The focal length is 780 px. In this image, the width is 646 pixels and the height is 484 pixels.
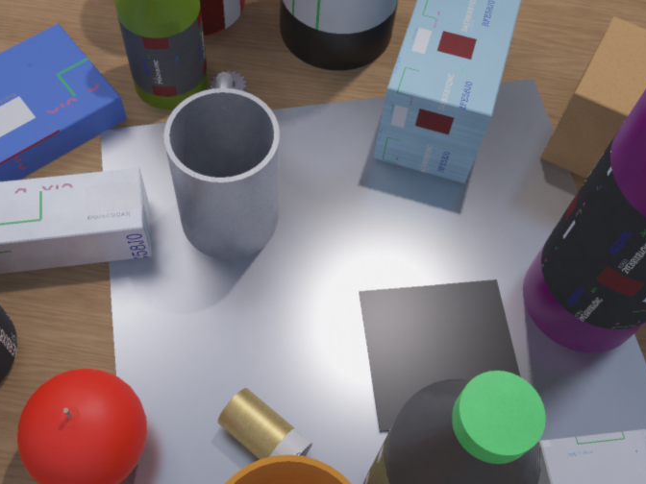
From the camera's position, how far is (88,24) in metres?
0.602

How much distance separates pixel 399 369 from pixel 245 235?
0.412ft

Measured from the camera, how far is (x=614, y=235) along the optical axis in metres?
0.392

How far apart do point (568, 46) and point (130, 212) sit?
14.37 inches

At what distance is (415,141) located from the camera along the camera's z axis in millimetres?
525

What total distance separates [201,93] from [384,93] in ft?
0.575

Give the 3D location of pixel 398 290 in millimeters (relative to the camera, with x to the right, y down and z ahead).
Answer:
(48, 31, 506)

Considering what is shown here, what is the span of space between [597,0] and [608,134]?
18.4cm

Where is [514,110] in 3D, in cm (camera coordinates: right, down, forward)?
(14.1, -9.7, 58.3)

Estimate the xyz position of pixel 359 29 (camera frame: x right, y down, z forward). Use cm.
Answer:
(2.5, -15.1, 55.7)

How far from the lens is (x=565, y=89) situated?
0.596m

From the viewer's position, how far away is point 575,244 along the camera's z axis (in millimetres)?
427

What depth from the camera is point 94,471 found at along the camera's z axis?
39.5cm

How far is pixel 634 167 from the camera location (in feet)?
1.178

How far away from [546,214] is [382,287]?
12.9cm

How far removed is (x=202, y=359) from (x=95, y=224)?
10.5cm

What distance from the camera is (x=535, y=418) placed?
0.902 feet

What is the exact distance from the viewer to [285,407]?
18.42 inches
